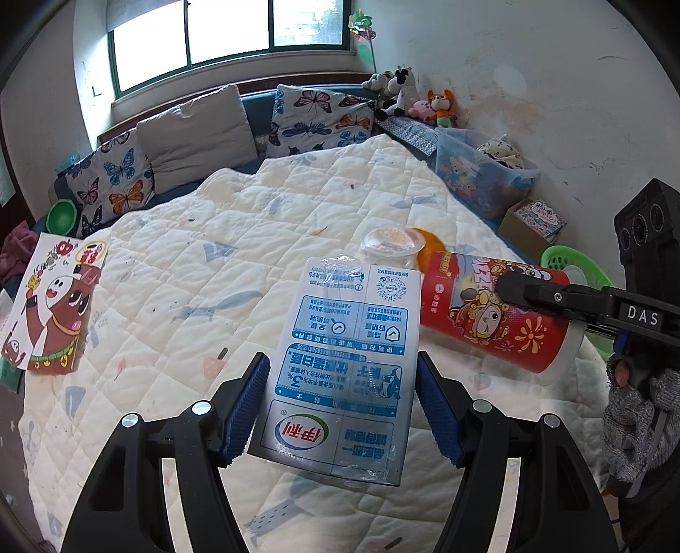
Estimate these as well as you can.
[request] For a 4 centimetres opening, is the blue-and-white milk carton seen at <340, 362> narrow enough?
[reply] no
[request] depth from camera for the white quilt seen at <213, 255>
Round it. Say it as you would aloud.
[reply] thirty centimetres
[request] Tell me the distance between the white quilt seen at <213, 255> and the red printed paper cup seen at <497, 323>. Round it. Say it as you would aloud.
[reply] thirty-one centimetres
